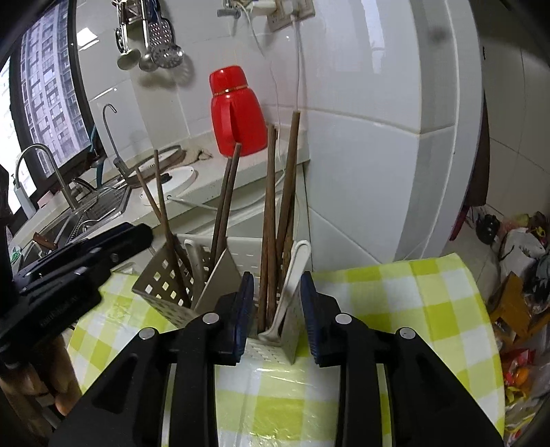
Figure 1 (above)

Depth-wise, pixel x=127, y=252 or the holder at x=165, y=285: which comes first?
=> Pixel x=127, y=252.
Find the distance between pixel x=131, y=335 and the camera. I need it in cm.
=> 27.5 cm.
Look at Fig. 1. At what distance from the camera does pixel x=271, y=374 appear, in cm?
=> 21.7 cm.
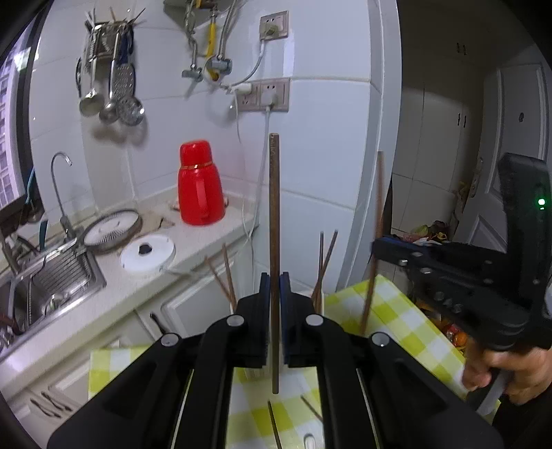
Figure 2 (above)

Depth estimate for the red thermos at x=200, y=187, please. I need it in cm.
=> 52.1 cm.
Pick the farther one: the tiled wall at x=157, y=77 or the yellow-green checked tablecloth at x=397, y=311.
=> The tiled wall.
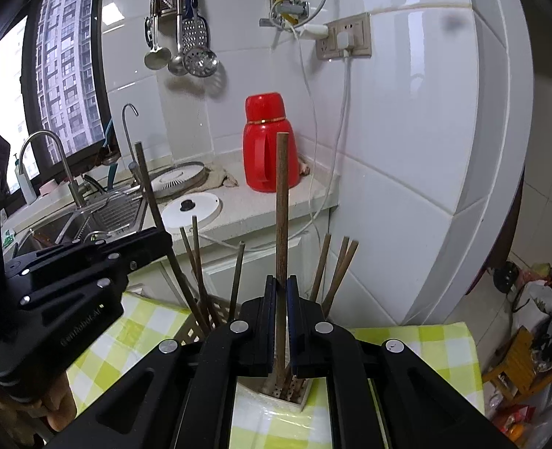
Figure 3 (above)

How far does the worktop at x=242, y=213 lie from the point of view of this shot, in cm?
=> 49.0 cm.
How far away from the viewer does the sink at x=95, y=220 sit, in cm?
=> 57.7 cm.
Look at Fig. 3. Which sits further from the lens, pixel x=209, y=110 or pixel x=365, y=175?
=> Pixel x=209, y=110.
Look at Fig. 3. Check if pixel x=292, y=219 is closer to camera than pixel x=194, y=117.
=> Yes.
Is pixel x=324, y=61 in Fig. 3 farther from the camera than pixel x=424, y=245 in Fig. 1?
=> No.
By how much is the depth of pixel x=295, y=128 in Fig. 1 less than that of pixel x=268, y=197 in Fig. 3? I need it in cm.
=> 41.2 cm.
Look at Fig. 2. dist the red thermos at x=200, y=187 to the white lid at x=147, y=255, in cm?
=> 21.9 cm.
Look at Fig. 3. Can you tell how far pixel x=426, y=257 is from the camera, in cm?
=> 32.2 cm.
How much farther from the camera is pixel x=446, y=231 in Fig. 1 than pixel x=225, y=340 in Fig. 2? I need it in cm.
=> 35.1 cm.
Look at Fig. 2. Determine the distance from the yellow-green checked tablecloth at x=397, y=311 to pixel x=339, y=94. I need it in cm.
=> 53.6 cm.
